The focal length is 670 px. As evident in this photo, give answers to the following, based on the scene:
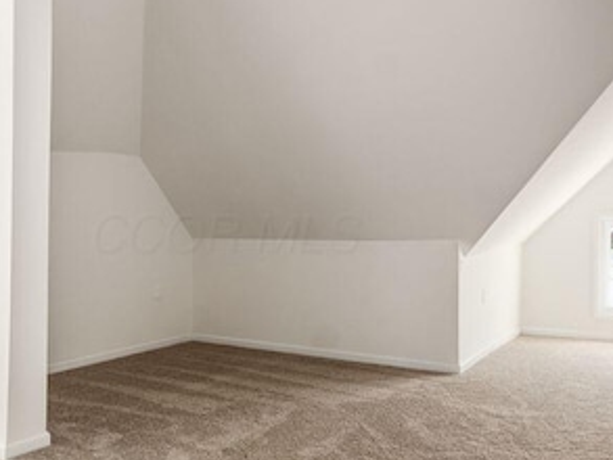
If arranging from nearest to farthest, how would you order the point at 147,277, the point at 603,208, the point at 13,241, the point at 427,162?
the point at 13,241 → the point at 427,162 → the point at 147,277 → the point at 603,208

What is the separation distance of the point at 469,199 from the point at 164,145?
238 centimetres

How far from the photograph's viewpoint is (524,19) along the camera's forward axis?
377 centimetres

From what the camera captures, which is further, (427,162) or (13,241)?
(427,162)

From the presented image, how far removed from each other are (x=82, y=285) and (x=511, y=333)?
4491mm

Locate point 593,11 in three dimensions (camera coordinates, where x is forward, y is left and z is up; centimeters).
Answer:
(365, -145, 112)

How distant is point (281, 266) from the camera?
594cm

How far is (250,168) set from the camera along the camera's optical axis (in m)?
5.29

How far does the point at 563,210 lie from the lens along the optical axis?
764 centimetres

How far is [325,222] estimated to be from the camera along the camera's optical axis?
5.61 m

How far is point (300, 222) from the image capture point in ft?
18.7

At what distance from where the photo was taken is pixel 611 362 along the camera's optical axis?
6.00 m

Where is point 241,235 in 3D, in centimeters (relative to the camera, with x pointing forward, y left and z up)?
(607, 61, -5)

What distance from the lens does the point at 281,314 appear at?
593 cm

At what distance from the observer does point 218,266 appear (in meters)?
6.23

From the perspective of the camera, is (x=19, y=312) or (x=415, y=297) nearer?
(x=19, y=312)

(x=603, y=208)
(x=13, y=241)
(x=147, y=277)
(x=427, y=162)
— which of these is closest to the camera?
(x=13, y=241)

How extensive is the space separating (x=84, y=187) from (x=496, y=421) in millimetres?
3299

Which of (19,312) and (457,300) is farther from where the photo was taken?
(457,300)

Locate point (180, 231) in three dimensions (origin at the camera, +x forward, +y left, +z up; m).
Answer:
(6.18, 1.19, -0.01)

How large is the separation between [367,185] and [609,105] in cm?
163

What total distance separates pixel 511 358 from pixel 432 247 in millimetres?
1405

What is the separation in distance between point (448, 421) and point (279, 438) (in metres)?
1.05
